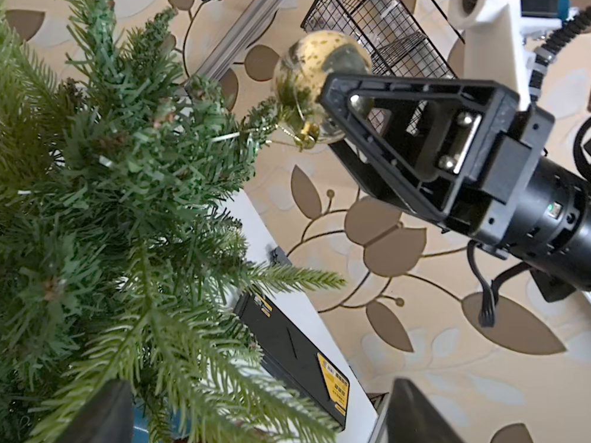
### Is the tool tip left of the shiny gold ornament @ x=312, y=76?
Yep

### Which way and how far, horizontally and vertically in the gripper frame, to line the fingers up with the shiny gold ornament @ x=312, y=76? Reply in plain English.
Move the gripper 0.027m to the right and 0.037m up.

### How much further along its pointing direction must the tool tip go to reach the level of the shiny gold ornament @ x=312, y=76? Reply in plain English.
Roughly 0.147m ahead of the tips.

